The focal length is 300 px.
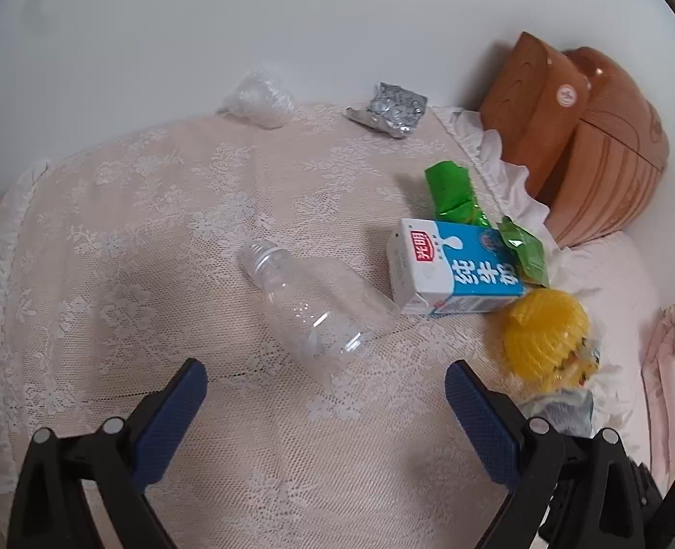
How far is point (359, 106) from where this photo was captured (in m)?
0.34

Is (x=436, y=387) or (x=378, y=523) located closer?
(x=378, y=523)

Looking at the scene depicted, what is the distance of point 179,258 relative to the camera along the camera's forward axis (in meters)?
0.21

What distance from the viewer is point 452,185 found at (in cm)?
23.9

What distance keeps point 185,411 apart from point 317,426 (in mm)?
115

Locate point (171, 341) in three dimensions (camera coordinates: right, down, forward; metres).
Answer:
(-0.118, 0.048, 0.184)

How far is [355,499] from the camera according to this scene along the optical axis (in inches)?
6.19

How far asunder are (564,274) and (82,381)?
490 mm

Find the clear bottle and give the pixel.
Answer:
(304, 308)

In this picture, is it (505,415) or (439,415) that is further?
(439,415)

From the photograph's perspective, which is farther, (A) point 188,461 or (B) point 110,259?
(B) point 110,259

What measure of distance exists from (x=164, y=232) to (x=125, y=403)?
0.14 metres

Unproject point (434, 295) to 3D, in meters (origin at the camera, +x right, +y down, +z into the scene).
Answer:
(0.066, 0.014, 0.195)

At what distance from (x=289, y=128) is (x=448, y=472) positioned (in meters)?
0.36

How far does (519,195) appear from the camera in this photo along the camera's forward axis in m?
0.31

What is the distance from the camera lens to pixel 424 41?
274 millimetres

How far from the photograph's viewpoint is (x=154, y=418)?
0.07 metres

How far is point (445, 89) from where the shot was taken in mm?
354
